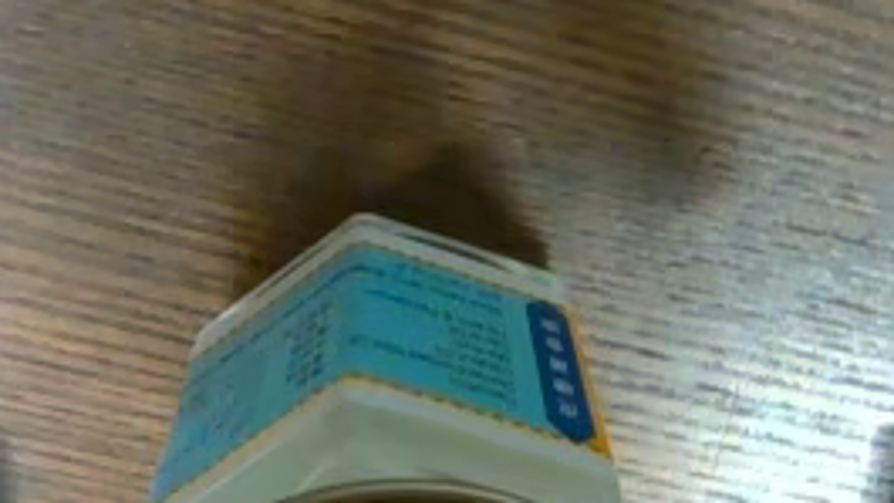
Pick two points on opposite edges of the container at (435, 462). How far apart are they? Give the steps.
Physical span ≈ 3.7 cm
Edge pixels: (163, 462), (608, 462)
Span in the image = 608 - 163 = 445 px
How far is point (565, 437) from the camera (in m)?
0.085
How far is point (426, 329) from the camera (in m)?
0.093
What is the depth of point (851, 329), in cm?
12.0
